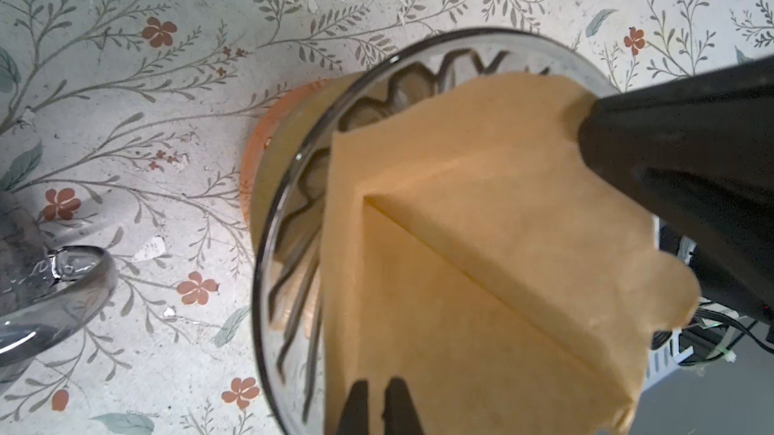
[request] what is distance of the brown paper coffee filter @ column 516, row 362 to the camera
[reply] Depth: 12.2 centimeters.
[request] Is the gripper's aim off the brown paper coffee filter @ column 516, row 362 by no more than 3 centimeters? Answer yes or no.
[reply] No
